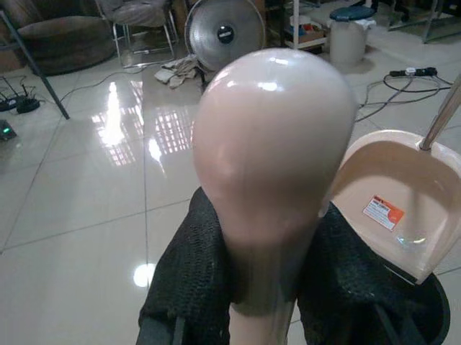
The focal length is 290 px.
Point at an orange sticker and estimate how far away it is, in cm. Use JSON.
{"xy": [382, 213], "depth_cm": 53.3}
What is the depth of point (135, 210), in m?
1.024
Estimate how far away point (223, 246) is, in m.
0.064
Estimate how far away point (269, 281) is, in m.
0.067
